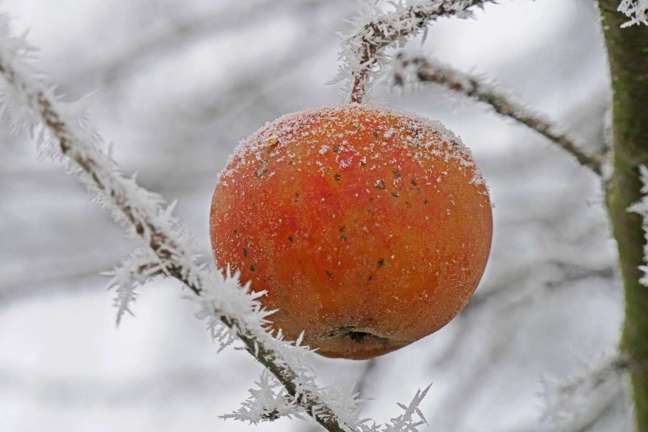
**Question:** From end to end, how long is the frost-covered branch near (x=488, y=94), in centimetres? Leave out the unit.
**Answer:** 6.6

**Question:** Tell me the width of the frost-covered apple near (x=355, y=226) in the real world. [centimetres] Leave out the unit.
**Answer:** 6.7

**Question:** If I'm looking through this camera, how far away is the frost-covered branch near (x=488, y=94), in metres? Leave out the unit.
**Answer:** 0.240

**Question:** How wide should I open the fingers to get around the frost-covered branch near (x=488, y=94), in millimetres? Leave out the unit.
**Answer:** 5

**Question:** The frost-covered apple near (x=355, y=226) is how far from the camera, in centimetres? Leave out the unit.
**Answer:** 19.4

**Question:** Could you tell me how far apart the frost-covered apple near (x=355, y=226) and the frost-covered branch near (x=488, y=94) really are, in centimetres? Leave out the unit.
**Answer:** 7.2

